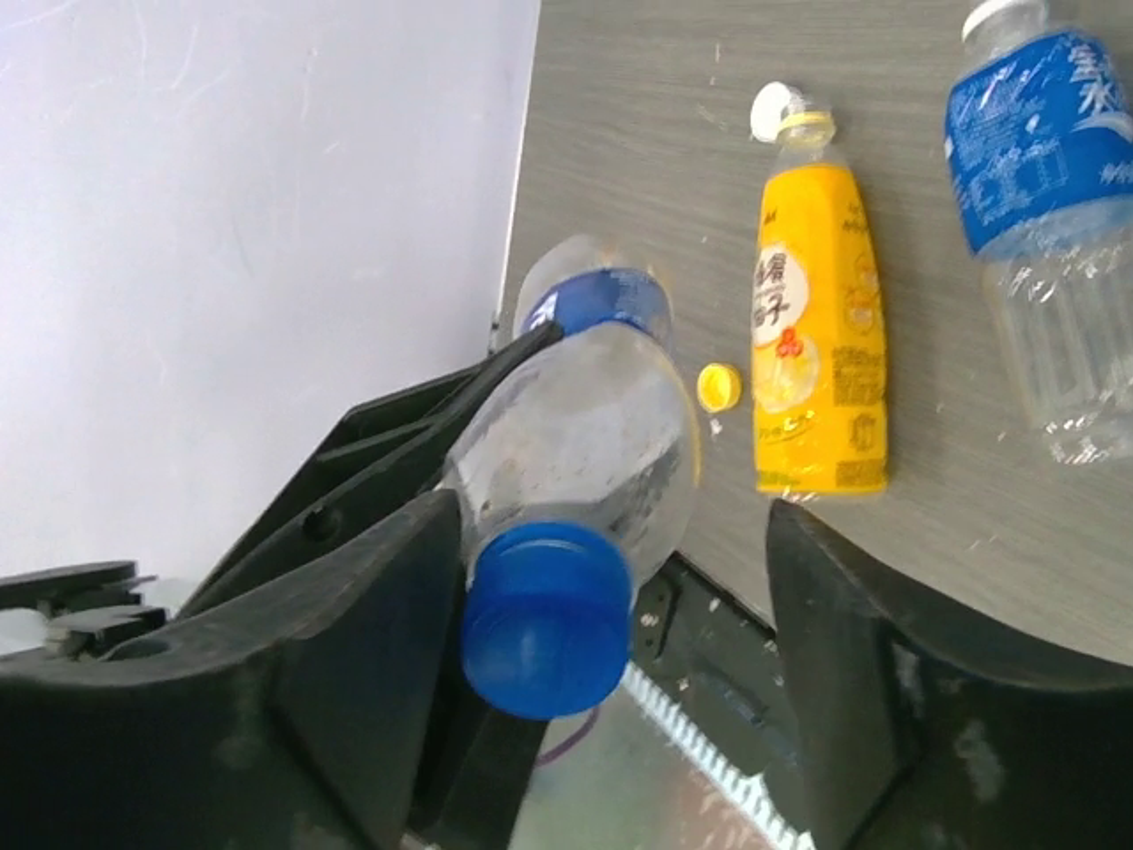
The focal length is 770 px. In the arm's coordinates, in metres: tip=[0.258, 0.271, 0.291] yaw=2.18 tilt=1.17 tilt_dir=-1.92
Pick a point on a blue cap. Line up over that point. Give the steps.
Blue cap: pixel (549, 594)
Going straight down, the gripper lands at: (608, 513)
Offset right in the picture ≈ 0.014 m, ignoring height (the point only appears left of the landing spot because of the viewpoint)
Offset up in the picture ≈ -0.010 m
Picture right, in the arm's axes = (cos(yaw), sin(yaw)) = (cos(2.18), sin(2.18)) = (-0.572, 0.820)
Picture up, in the arm's axes = (-sin(yaw), cos(yaw)) = (-0.820, -0.572)
Move = offset right · picture right + offset up · picture up = 0.014 · (-0.572, 0.820) + (-0.010) · (-0.820, -0.572) = (0.000, 0.017) m
Goal = tip + move = (0.258, 0.271) + (0.000, 0.017) = (0.258, 0.288) m
Distance to move = √(0.000² + 0.017²) = 0.017 m
Lined up before moving (within 0.02 m)? 0.017 < 0.02, so yes
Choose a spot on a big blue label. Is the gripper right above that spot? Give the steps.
Big blue label: pixel (1040, 146)
Going straight down, the gripper lands at: (608, 513)
Offset right in the picture ≈ -0.020 m, ignoring height (the point only appears right of the landing spot because of the viewpoint)
Offset up in the picture ≈ 0.120 m
Picture right, in the arm's axes = (cos(yaw), sin(yaw)) = (cos(2.18), sin(2.18)) = (-0.572, 0.820)
Picture up, in the arm's axes = (-sin(yaw), cos(yaw)) = (-0.820, -0.572)
Move = offset right · picture right + offset up · picture up = -0.020 · (-0.572, 0.820) + 0.120 · (-0.820, -0.572) = (-0.087, -0.085) m
Goal = tip + move = (0.258, 0.271) + (-0.087, -0.085) = (0.171, 0.186) m
Distance to move = √((-0.087)² + (-0.085)²) = 0.122 m
Lined up (within 0.02 m)? 0.122 ≥ 0.02, so no
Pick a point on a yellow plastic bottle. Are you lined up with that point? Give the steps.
Yellow plastic bottle: pixel (815, 305)
Going straight down, the gripper lands at: (608, 513)
Offset right in the picture ≈ -0.135 m, ignoring height (the point only appears right of the landing spot because of the viewpoint)
Offset up in the picture ≈ 0.072 m
Picture right, in the arm's axes = (cos(yaw), sin(yaw)) = (cos(2.18), sin(2.18)) = (-0.572, 0.820)
Picture up, in the arm's axes = (-sin(yaw), cos(yaw)) = (-0.820, -0.572)
Move = offset right · picture right + offset up · picture up = -0.135 · (-0.572, 0.820) + 0.072 · (-0.820, -0.572) = (0.018, -0.152) m
Goal = tip + move = (0.258, 0.271) + (0.018, -0.152) = (0.276, 0.119) m
Distance to move = √(0.018² + (-0.152)²) = 0.153 m
Lined up (within 0.02 m)? 0.153 ≥ 0.02, so no
